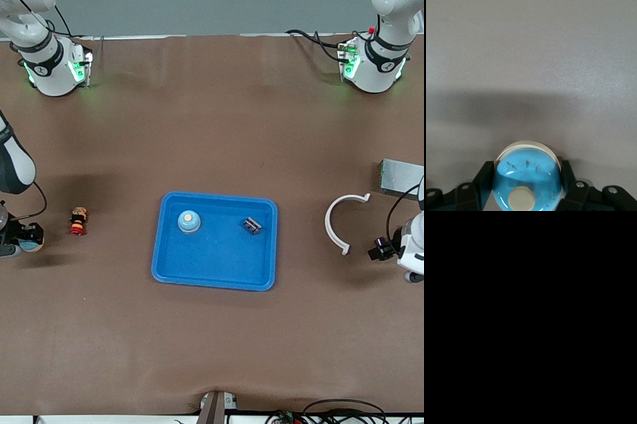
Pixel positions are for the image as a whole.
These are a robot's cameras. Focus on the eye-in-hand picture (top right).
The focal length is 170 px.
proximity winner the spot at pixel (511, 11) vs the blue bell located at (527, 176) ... The blue bell located at (527, 176)
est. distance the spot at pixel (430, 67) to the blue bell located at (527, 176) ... 133 millimeters
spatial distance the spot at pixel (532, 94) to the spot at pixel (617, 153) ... 96 millimeters
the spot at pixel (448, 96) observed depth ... 164 millimeters
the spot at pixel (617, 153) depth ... 153 millimeters
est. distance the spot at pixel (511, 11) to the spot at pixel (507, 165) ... 132 millimeters
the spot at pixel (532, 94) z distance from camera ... 156 millimeters
